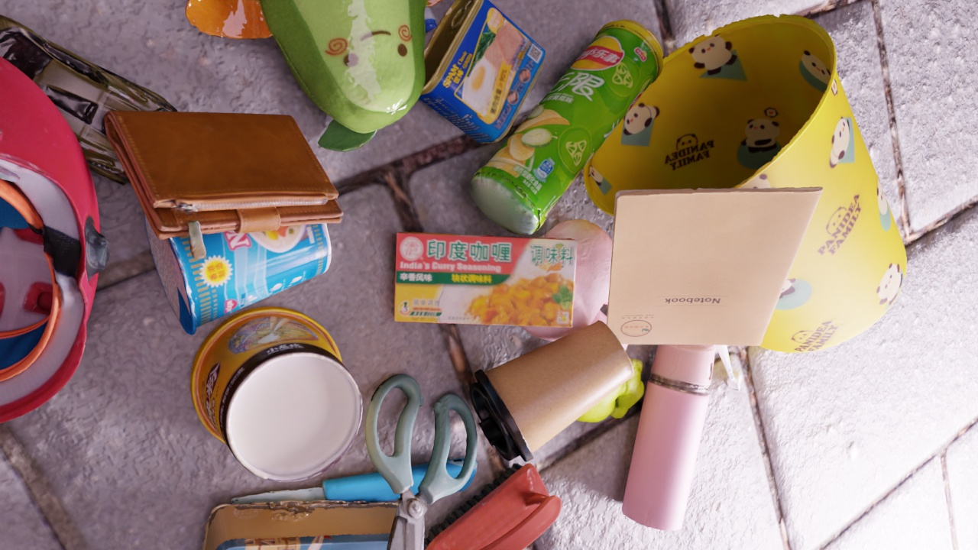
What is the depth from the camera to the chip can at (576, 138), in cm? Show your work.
Edges: (642, 25), (490, 220)
True size across the line of sight ~ 21.9 cm
Size in the image = sqrt((642 - 490)**2 + (220 - 25)**2) = 247 px
Focal length ~ 700 px
Depth = focal length * true size / size in the image = 700 * 21.9 / 247 = 62.1 cm
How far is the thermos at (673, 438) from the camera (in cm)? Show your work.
Edges: (688, 345), (649, 527)
True size across the line of sight ~ 20.0 cm
Size in the image = sqrt((688 - 649)**2 + (527 - 345)**2) = 186 px
Depth = focal length * true size / size in the image = 700 * 20.0 / 186 = 75.3 cm
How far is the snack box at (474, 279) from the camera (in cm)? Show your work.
Edges: (395, 276), (575, 284)
True size across the line of sight ~ 15.7 cm
Size in the image = sqrt((575 - 395)**2 + (284 - 276)**2) = 180 px
Depth = focal length * true size / size in the image = 700 * 15.7 / 180 = 61.1 cm
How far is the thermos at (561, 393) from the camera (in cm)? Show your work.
Edges: (480, 426), (631, 363)
True size across the line of sight ~ 14.9 cm
Size in the image = sqrt((631 - 480)**2 + (426 - 363)**2) = 164 px
Depth = focal length * true size / size in the image = 700 * 14.9 / 164 = 63.6 cm
